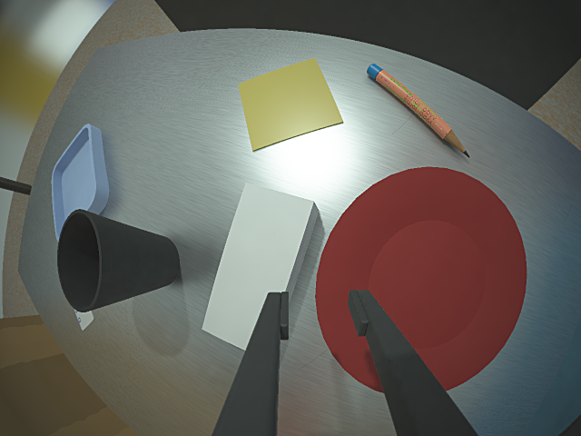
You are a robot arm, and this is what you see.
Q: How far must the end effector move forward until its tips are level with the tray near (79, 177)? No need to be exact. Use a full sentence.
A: The tray near (79, 177) lies ahead of the gripper tips, along the gripper axis, by 23 cm.
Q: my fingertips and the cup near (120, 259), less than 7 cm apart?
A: no
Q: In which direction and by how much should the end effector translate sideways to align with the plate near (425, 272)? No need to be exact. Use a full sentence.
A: The lateral offset of the plate near (425, 272) from the gripper fingertips is 10 cm right.
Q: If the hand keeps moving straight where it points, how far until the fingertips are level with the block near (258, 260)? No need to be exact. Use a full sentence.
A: The axial distance from the jaws to the block near (258, 260) is 9 cm.
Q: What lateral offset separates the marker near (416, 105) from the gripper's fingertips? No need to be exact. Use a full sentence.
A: To line the gripper up with the marker near (416, 105), it needs to move 11 cm right.
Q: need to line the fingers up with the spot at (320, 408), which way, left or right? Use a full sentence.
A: To grasp the spot at (320, 408), the jaws have to slide right.
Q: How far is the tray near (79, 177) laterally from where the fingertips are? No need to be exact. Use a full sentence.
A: The left-right offset of the tray near (79, 177) with respect to the end effector is 36 cm left.
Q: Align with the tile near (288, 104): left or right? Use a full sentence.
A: The tile near (288, 104) is positioned to the gripper's left.
